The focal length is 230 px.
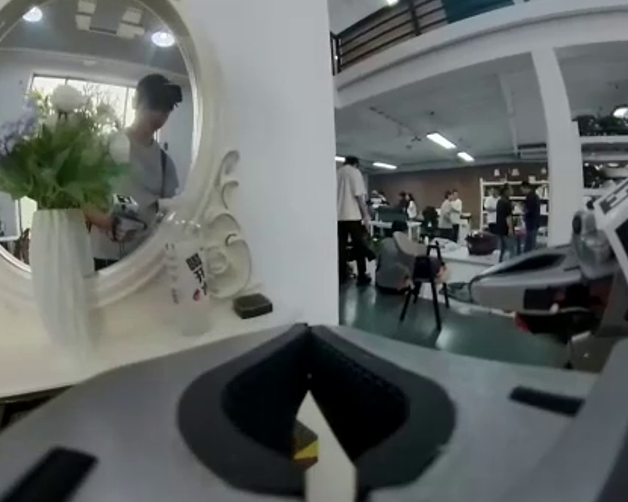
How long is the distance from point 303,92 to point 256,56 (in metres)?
0.18

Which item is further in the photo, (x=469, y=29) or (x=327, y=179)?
(x=469, y=29)

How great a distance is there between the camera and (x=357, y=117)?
10.659 ft

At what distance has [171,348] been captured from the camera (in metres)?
0.31

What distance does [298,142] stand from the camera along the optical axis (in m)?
0.58

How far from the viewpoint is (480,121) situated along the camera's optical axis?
317.7 cm

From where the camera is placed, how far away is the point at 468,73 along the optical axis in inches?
65.56

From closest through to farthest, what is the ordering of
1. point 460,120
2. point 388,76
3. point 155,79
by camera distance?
point 155,79 → point 388,76 → point 460,120

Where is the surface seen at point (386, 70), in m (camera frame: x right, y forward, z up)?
(0.896, 2.144, 2.131)

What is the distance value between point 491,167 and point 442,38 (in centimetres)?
431.4

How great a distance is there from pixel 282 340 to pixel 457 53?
283.8cm

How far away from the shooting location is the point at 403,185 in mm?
5093

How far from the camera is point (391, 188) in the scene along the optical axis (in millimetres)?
5139

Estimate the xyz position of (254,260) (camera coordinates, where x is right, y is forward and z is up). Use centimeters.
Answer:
(-13.4, 51.3, -2.4)

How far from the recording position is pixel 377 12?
6.714 feet

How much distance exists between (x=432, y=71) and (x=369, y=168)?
9.751 feet

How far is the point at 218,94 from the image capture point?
0.37 metres

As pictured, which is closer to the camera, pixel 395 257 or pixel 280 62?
pixel 280 62

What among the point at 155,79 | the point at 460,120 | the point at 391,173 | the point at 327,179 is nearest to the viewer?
the point at 155,79

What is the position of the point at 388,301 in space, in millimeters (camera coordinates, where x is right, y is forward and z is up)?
(797, 2434, -561)

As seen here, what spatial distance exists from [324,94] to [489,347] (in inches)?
81.95

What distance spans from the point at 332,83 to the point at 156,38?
0.56 metres
